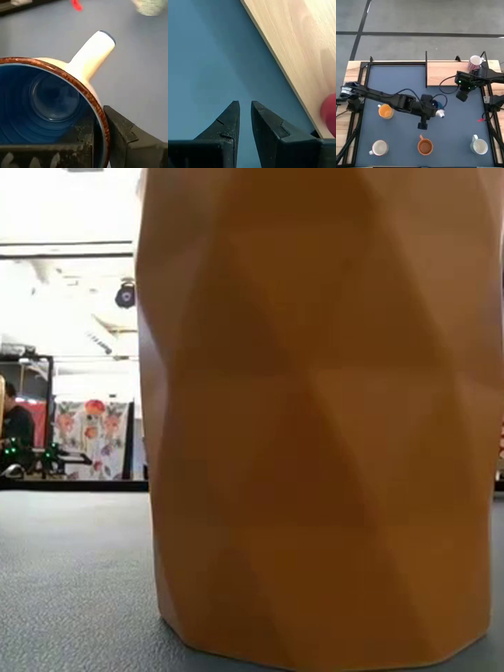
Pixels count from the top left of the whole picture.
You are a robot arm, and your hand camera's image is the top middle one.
Can you confirm the jaws are lined up with the wooden board at <318, 51> to within 5 cm? Yes or no? -> no
30 cm forward along the gripper axis — would that still leave it short of the wooden board at <318, 51>? Yes or no? -> no
